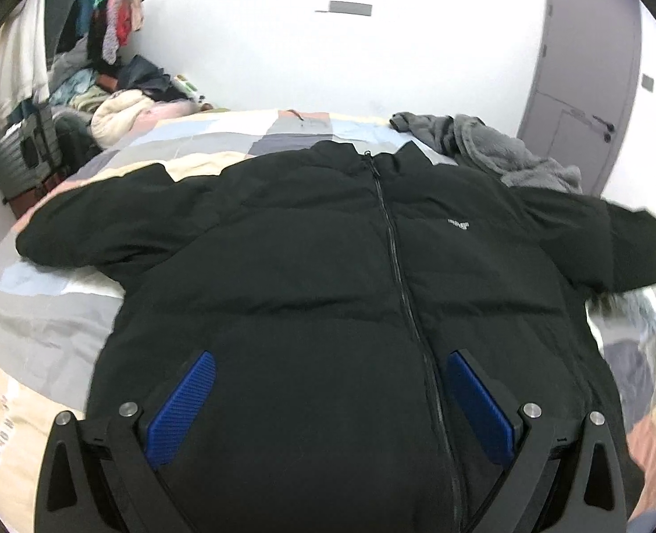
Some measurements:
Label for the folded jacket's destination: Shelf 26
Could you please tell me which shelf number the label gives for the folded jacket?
The label says the folded jacket should go on shelf 26.
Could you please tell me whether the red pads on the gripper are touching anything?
The gripper pads are blue, not red.
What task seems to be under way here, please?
Probably folding a jacket.
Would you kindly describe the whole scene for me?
A dark zip-up padded jacket is spread out on a bed with a multicoloured patchwork-style cover, and two gripper jaws reach in from the bottom of the view. A crumpled grey fabric item lies at the far side of the bed, and a pile of clothes sits in the left corner. Behind them are a white wall and a grey door.
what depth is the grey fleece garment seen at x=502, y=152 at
51.3 centimeters
